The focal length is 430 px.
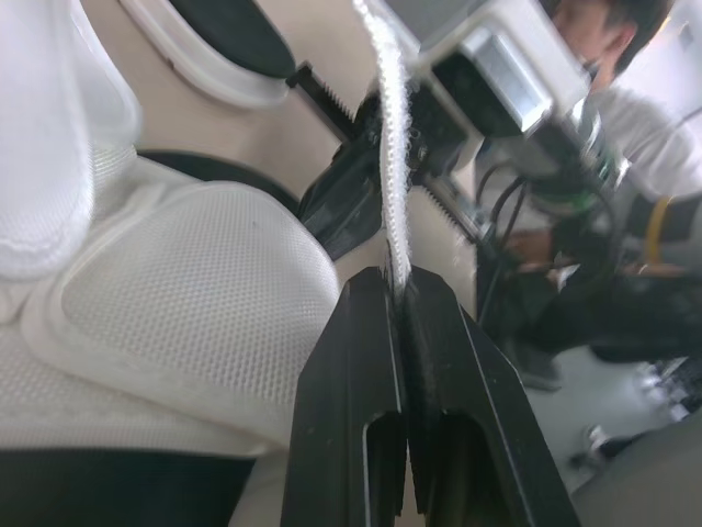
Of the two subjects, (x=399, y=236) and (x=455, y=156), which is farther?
(x=455, y=156)

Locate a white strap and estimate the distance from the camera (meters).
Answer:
(392, 142), 0.078 meters

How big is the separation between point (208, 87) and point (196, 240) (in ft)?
0.521

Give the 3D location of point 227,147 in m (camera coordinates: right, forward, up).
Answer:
(-0.069, 0.235, 0.060)

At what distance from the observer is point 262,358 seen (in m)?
0.083

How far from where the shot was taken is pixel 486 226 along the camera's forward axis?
19.7cm

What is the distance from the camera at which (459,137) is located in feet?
0.613

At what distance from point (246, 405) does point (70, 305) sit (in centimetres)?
3.7

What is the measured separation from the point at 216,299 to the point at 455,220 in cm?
14.0

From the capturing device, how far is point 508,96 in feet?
0.454

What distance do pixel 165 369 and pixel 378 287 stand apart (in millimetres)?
40

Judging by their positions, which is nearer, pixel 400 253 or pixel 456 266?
pixel 400 253

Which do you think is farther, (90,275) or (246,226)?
(246,226)

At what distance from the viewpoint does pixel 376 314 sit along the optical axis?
70 mm

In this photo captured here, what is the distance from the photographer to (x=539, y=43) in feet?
0.450

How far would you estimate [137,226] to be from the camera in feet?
0.337

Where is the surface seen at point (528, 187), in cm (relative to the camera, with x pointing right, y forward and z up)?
(12.7, 31.4, 5.2)

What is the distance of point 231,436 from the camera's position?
7.7cm
